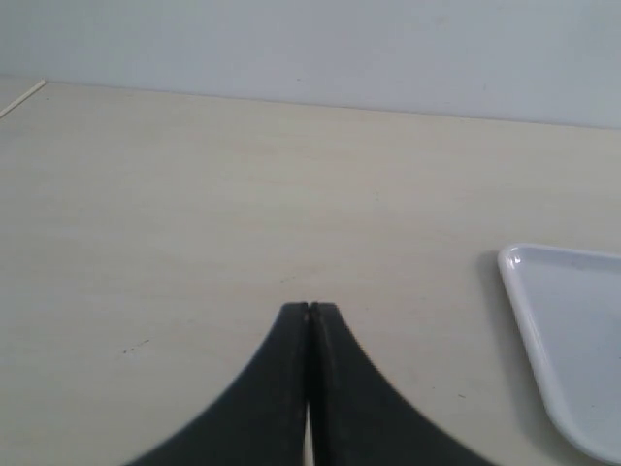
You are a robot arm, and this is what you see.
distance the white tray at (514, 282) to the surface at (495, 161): 22 centimetres.
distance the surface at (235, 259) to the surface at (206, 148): 19 centimetres.
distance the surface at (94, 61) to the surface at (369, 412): 67 centimetres.
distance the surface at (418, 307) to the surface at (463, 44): 39 centimetres.
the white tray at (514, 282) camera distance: 38 centimetres.
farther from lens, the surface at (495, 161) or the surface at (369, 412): The surface at (495, 161).
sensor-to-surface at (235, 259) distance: 39 centimetres.
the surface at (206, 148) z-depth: 54 centimetres.
